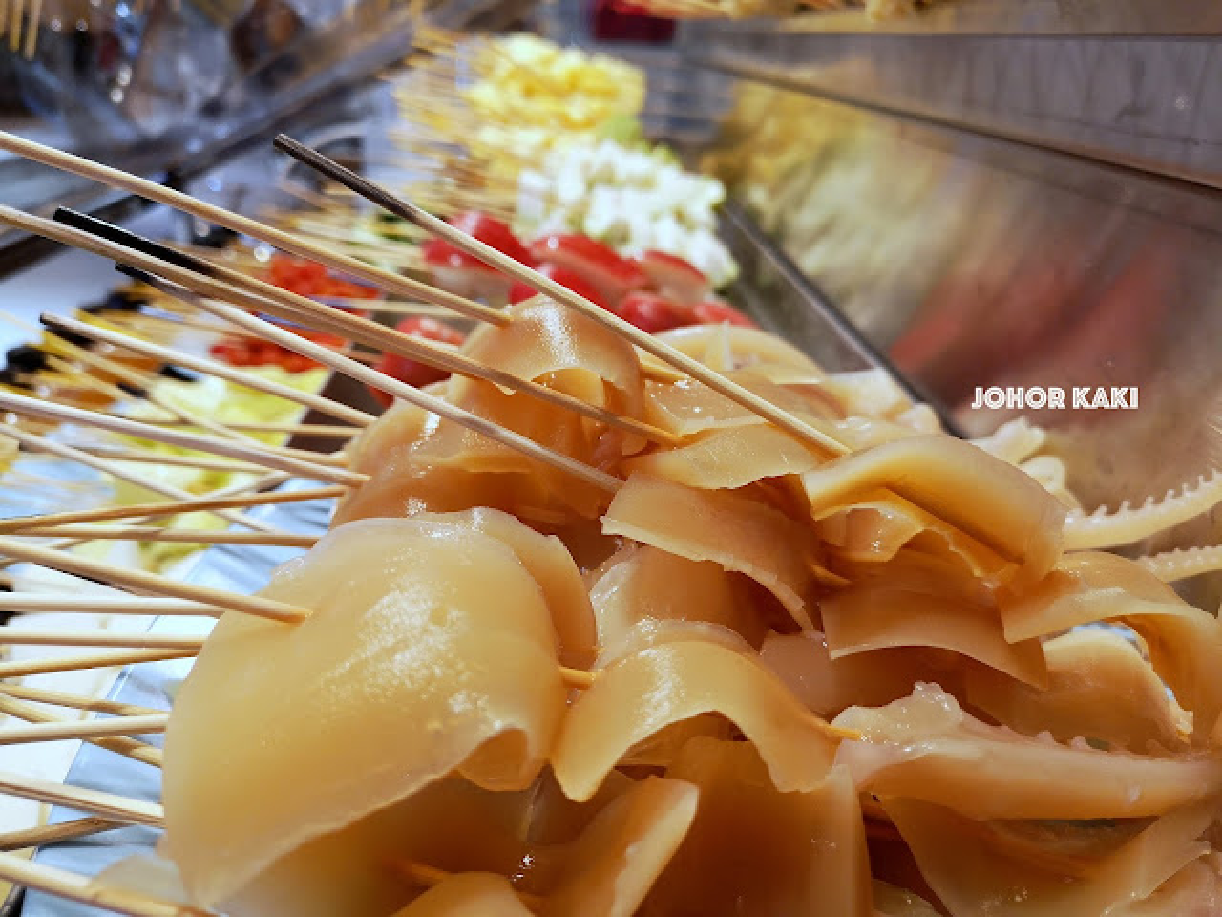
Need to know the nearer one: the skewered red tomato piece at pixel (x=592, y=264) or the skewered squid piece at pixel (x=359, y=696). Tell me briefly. The skewered squid piece is closer.
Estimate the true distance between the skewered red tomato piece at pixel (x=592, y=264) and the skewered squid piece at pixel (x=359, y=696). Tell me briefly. approx 348 mm
